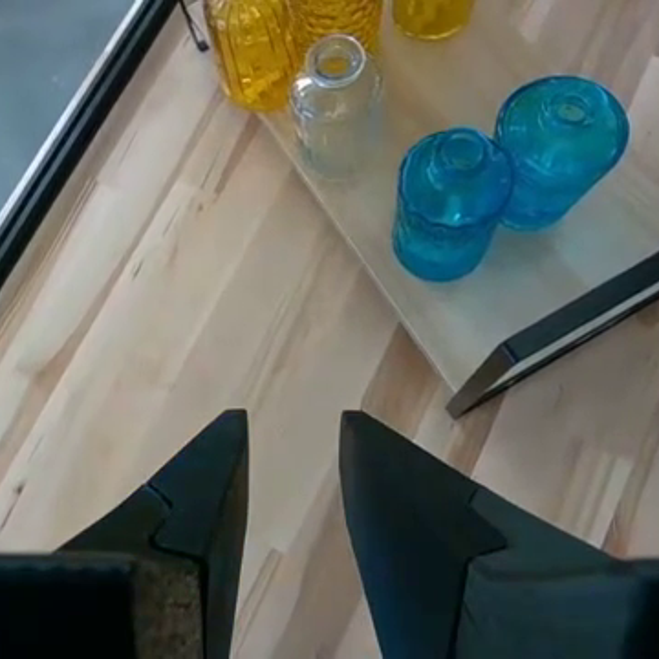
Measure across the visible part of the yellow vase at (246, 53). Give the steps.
Physical span ≈ 5.5 cm
Opposite edges: (217, 60), (292, 44)
Span in the image = sqrt((292 - 217)^2 + (60 - 44)^2) = 77 px
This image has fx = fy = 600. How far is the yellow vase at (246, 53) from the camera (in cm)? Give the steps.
Distance from the camera = focal length * physical span / span in the image = 600 * 5.5 / 77 = 42.9 cm
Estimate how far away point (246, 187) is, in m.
0.498
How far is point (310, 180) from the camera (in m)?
0.439
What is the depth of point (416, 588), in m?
0.072
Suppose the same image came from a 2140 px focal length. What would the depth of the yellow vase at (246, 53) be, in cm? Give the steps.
Distance from the camera = focal length * physical span / span in the image = 2140 * 5.5 / 77 = 152.9 cm
